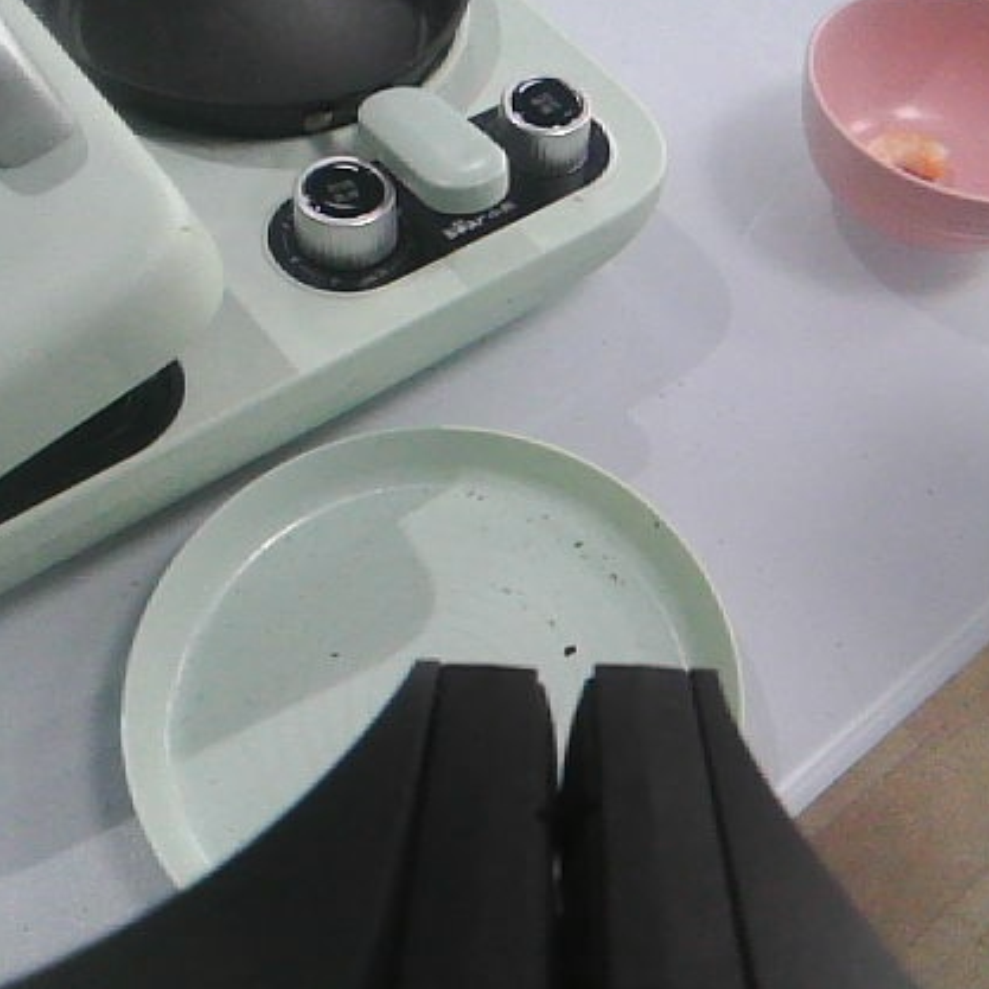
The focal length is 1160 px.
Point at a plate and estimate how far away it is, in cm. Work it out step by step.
Pixel: (383, 551)
Edges: (124, 705), (674, 534)
Size in pixels = sqrt((674 - 124)**2 + (705 - 534)**2) = 576 px
Physical size ~ 18.0 cm
Depth = focal length * physical size / size in pixels = 1160 * 18.0 / 576 = 36.2 cm
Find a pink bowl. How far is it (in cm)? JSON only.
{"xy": [952, 86], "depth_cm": 53.0}
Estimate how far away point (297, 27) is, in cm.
45.8
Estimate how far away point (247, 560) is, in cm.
38.4
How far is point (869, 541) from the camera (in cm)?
42.5
